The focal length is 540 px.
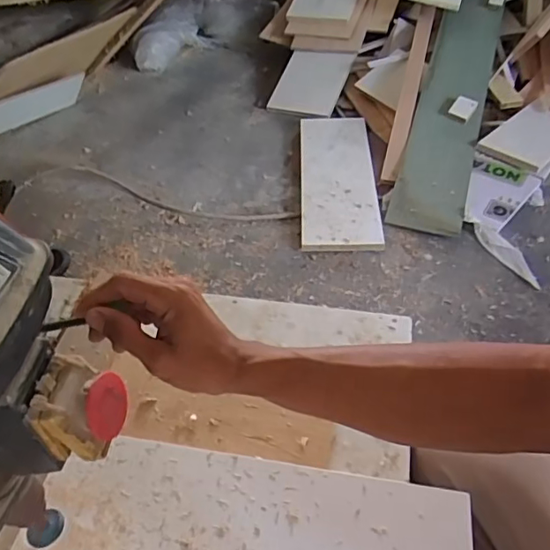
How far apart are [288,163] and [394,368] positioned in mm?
988

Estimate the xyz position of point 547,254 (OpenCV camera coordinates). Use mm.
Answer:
(538, -41, 1069)

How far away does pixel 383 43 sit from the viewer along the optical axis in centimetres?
147.2

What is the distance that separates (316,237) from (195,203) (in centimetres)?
29.9

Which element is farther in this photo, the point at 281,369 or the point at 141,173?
the point at 141,173

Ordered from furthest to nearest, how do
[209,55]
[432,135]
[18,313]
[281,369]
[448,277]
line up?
[209,55] → [432,135] → [448,277] → [281,369] → [18,313]

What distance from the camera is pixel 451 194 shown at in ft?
3.84

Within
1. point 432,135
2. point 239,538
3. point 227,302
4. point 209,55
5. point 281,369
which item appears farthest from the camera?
point 209,55

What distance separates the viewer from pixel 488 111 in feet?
4.61

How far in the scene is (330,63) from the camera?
1.48 m

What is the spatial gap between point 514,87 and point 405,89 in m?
0.30

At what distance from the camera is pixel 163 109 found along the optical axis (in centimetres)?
146.2

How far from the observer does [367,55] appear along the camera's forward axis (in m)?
1.50

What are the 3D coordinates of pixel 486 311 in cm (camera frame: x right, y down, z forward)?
(38.4, 6.6, 98.1)

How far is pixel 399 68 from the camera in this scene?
1.38m

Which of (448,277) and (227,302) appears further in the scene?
(448,277)

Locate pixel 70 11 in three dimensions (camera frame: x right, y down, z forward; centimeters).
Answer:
(-60.2, -77.2, 159.1)

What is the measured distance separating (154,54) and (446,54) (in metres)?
0.87

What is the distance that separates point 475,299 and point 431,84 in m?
0.62

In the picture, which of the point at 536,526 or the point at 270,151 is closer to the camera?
the point at 536,526

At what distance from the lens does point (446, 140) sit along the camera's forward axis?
4.106ft

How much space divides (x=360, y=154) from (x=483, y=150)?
0.28 m

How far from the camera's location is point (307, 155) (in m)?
1.29
